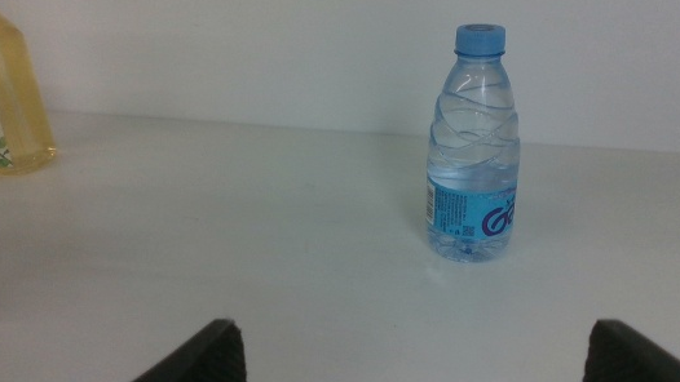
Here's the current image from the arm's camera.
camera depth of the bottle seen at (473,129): 379 millimeters
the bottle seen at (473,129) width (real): 60 millimeters
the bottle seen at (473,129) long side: 165 millimeters
